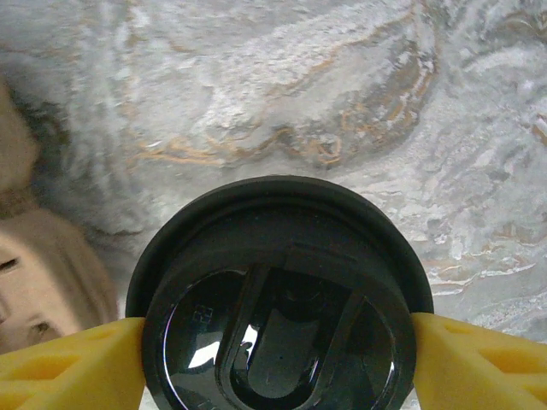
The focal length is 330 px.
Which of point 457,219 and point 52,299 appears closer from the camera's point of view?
point 52,299

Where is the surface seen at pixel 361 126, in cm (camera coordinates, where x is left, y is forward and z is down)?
(-6.0, 22.8, -5.4)

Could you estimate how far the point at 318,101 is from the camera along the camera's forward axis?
0.22m

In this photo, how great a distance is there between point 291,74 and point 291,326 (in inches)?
7.01

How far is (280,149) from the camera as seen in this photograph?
23.1cm

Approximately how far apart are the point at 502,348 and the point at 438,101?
0.20 m

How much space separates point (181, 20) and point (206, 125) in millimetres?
68

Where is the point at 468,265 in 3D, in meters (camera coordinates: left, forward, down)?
(-0.147, 0.250, 0.045)

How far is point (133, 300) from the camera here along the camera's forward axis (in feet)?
0.33

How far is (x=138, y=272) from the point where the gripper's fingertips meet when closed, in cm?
4.4

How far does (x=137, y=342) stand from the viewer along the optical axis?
8.7 centimetres

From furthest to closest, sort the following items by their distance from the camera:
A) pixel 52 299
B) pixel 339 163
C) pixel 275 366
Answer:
pixel 339 163
pixel 52 299
pixel 275 366

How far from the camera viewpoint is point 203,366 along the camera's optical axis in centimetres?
9.2

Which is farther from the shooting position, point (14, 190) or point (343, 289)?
point (14, 190)

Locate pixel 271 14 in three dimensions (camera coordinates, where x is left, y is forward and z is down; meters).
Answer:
(0.002, 0.213, -0.123)

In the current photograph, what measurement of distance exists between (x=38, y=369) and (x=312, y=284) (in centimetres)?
6.3

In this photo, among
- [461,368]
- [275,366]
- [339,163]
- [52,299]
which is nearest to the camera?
[461,368]

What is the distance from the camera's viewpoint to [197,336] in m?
0.09

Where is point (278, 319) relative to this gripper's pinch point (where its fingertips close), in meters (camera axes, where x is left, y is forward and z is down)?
(0.000, -0.006, -0.005)

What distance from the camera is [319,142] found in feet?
0.76

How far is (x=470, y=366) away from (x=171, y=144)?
211 millimetres

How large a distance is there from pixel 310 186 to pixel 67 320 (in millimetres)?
154

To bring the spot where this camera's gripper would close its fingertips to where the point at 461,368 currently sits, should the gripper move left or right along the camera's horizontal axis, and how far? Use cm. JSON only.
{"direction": "right", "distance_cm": 3.7}

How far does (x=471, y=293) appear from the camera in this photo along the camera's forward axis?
255mm

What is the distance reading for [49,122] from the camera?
225 mm

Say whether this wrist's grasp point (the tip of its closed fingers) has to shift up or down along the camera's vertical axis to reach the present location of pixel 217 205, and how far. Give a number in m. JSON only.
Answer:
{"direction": "up", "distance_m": 0.035}
